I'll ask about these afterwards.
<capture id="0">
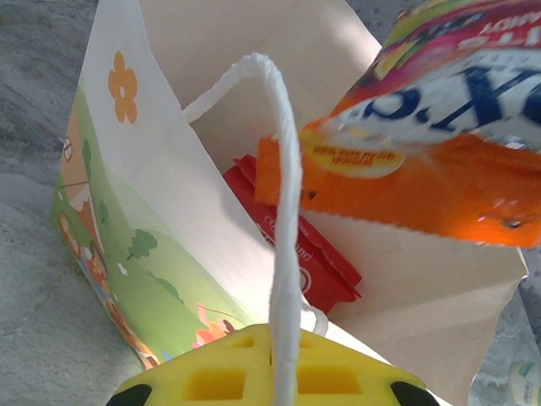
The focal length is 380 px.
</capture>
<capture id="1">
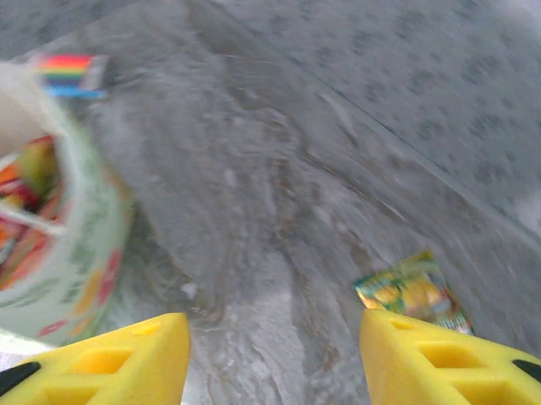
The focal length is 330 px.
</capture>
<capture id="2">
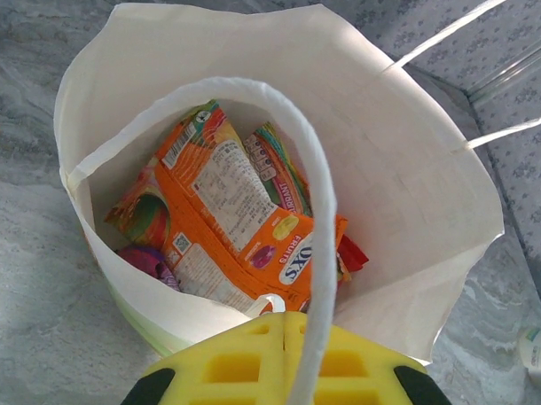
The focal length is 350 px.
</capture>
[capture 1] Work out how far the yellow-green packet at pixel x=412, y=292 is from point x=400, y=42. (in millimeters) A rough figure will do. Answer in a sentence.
A string stretched from the yellow-green packet at pixel x=412, y=292 to point x=400, y=42 would measure 364 millimeters.
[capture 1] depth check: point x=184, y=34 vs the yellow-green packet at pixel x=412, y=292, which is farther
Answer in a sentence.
Of point x=184, y=34 and the yellow-green packet at pixel x=412, y=292, the camera is farther from point x=184, y=34.
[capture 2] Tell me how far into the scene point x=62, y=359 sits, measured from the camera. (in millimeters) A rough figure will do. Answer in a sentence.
In camera coordinates, point x=62, y=359 has a depth of 287 millimeters.
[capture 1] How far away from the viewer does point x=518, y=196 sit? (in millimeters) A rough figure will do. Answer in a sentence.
Point x=518, y=196 appears at a camera distance of 519 millimeters.
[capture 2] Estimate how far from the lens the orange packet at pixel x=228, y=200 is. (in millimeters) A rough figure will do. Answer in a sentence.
The orange packet at pixel x=228, y=200 has a depth from the camera of 236 millimeters.
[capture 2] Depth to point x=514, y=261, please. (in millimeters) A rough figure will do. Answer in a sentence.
Point x=514, y=261 lies at roughly 682 millimeters from the camera.
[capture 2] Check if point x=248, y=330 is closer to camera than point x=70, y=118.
Yes.
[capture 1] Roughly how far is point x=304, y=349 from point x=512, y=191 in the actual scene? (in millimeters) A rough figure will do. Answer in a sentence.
The real-world distance between point x=304, y=349 and point x=512, y=191 is approximately 412 millimeters.
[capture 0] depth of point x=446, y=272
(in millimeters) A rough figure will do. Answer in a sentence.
The estimated depth of point x=446, y=272 from the camera is 237 millimeters.
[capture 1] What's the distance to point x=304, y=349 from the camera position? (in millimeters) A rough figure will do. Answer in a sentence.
The camera sees point x=304, y=349 at a depth of 414 millimeters.
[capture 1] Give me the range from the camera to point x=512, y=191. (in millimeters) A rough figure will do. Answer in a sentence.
Point x=512, y=191 is at a depth of 520 millimeters.
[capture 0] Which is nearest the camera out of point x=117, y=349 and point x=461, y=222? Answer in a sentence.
When point x=117, y=349 and point x=461, y=222 are compared by distance to the camera, the closer is point x=461, y=222.
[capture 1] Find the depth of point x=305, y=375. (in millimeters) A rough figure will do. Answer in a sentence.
The camera sees point x=305, y=375 at a depth of 401 millimeters.
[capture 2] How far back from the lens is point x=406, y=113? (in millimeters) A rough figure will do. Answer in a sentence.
The distance between the lens and point x=406, y=113 is 221 millimeters.
